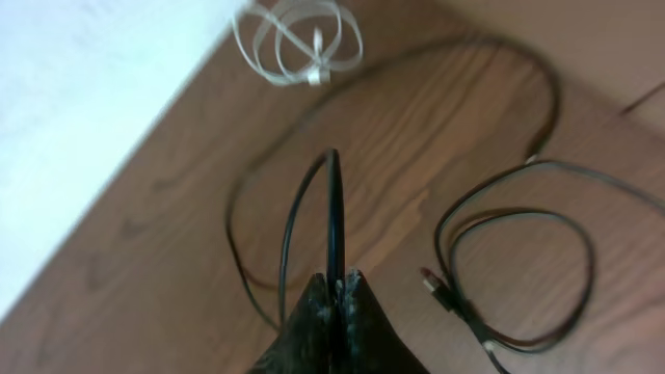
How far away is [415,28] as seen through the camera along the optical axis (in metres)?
0.357

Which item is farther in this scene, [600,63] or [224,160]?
[224,160]

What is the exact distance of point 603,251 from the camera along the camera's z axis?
271mm

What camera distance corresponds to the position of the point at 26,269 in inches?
19.19

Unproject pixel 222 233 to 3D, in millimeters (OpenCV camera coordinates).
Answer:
(-127, 57, 403)

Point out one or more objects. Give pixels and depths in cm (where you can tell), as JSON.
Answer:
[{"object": "white cord", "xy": [316, 57]}, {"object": "black plug", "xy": [439, 289], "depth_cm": 30.8}, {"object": "black cord", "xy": [333, 208]}]

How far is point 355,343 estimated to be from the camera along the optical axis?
2.48 inches

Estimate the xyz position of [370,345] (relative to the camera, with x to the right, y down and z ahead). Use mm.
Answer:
(7, 28, 60)

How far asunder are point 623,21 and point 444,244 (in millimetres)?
236

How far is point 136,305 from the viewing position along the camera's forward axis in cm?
43.1

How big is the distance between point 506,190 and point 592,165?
0.070 m

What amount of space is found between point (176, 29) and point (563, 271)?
1.561 feet

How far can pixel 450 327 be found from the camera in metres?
0.301

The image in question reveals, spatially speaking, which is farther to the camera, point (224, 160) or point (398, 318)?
point (224, 160)

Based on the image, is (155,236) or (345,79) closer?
(345,79)

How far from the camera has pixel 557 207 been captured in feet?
0.941

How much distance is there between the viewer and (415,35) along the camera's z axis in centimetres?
35.6

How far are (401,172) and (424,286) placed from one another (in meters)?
0.111
